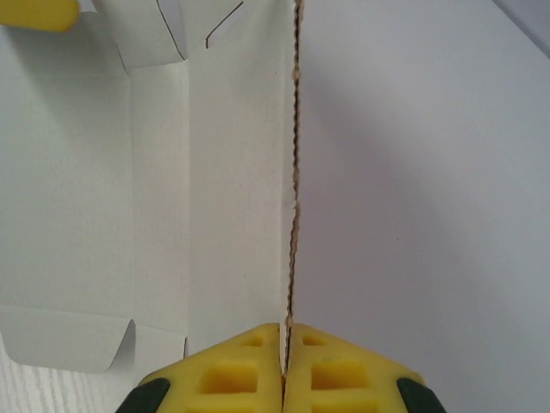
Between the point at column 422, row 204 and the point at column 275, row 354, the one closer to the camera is the point at column 275, row 354.
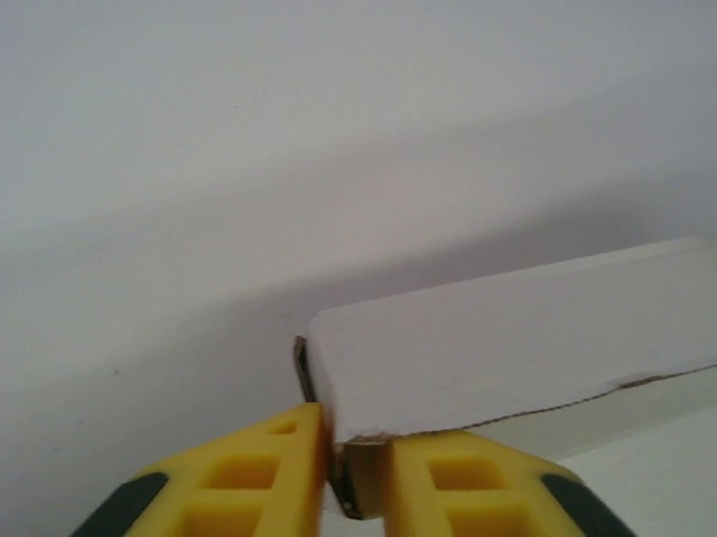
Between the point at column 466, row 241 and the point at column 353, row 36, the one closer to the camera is the point at column 466, row 241.
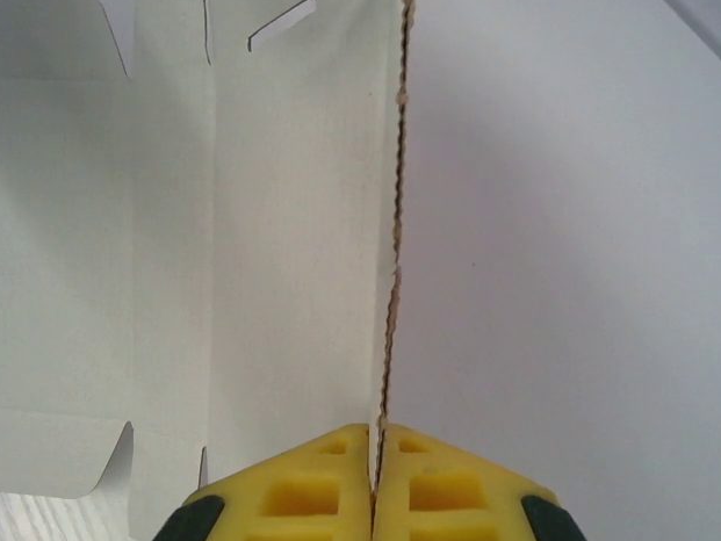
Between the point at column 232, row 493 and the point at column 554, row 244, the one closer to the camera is the point at column 232, row 493.
